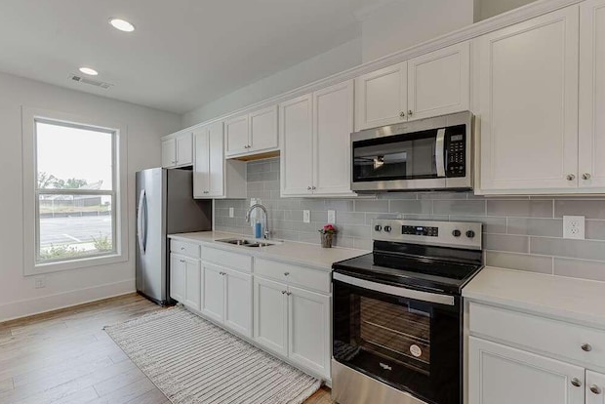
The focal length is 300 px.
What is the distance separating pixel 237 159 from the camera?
3553mm

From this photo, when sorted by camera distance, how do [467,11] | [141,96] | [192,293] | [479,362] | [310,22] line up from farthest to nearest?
[141,96], [192,293], [310,22], [467,11], [479,362]

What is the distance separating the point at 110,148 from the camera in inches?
167

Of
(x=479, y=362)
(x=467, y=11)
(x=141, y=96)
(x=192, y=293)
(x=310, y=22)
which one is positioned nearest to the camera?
(x=479, y=362)

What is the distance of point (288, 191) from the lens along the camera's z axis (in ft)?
9.07

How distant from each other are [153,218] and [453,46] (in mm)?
3672

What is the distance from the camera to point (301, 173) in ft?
8.65

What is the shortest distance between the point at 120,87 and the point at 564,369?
464 cm

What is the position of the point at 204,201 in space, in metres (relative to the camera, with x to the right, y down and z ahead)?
(-1.39, -0.01, 4.23)

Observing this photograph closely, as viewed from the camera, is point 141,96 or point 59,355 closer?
point 59,355

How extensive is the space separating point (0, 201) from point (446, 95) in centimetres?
450

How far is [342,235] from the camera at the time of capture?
270 centimetres

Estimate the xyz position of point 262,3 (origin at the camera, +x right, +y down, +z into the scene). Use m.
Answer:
(-0.29, -1.44, 2.17)

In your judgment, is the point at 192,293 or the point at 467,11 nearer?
the point at 467,11

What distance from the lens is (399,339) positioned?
5.60 feet

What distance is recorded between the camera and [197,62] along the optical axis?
121 inches

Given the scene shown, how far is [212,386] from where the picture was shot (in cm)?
216

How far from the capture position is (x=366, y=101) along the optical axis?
218 cm

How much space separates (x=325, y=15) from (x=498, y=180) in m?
1.73

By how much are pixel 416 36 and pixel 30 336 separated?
4.40 meters

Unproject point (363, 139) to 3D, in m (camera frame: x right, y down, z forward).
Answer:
(0.43, -0.45, 2.12)

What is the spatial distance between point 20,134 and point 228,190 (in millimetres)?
2452

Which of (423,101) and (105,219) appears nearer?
(423,101)
